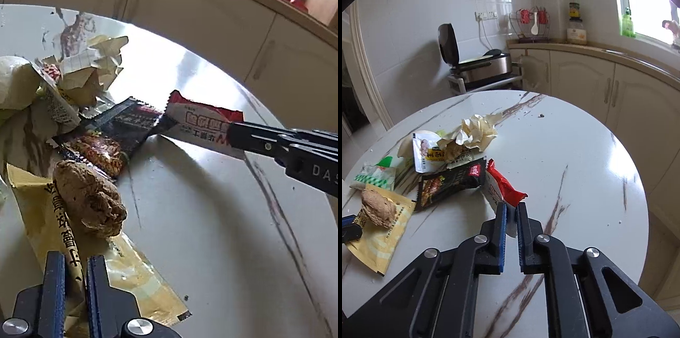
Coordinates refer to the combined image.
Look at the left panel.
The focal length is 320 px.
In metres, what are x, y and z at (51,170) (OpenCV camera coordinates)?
(-0.072, 0.001, 0.191)

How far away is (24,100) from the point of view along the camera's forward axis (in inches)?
7.94

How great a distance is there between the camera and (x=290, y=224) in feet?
0.822

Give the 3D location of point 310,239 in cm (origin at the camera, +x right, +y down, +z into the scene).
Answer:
(12.1, 5.4, 24.8)

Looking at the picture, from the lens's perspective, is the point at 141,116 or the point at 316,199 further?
the point at 316,199

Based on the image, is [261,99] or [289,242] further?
[261,99]

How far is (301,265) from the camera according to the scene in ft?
0.736

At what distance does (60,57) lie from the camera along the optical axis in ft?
1.004

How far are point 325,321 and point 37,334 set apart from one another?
20.7 centimetres

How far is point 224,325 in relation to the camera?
0.168m

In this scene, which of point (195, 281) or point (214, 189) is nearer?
point (195, 281)

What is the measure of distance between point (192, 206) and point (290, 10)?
0.815 metres

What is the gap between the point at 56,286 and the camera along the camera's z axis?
9.1 centimetres

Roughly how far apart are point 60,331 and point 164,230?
0.127 metres

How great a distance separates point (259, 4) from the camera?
80.4 centimetres

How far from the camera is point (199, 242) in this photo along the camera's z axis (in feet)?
0.663

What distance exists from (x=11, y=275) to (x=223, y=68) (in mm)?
916
